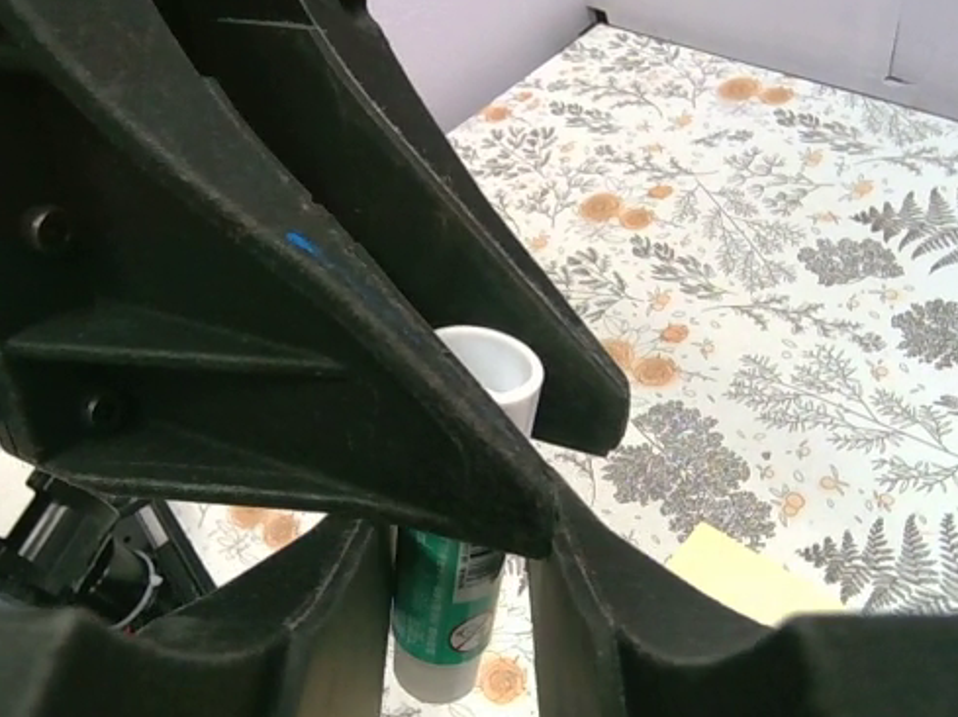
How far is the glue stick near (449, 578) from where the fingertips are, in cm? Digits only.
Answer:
2.6
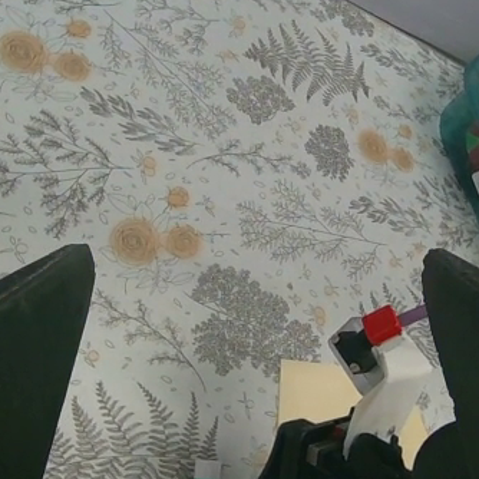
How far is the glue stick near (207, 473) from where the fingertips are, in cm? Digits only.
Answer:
32.9
